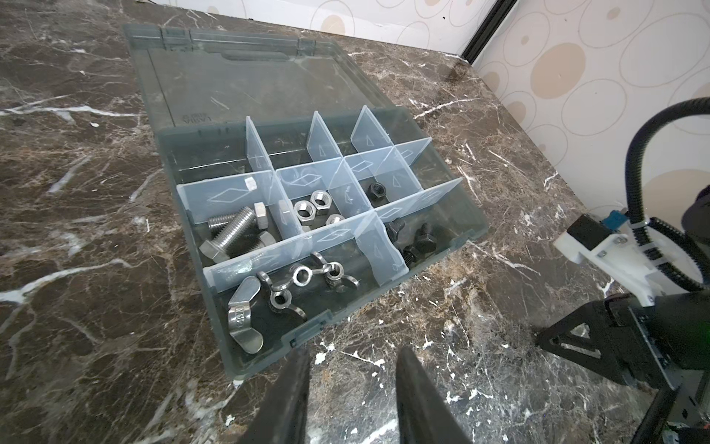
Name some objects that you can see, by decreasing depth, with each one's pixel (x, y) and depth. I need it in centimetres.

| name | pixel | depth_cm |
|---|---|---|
| black nut | [376, 191] | 32.3 |
| black bolt | [426, 242] | 29.1 |
| silver hex nut | [321, 200] | 28.7 |
| black bolt | [410, 255] | 27.8 |
| silver hex nut | [306, 211] | 27.2 |
| clear plastic organizer box | [345, 174] | 25.6 |
| silver hex nut | [260, 208] | 23.1 |
| silver bolt | [215, 224] | 22.2 |
| silver bolt | [266, 239] | 22.0 |
| silver bolt | [217, 249] | 20.1 |

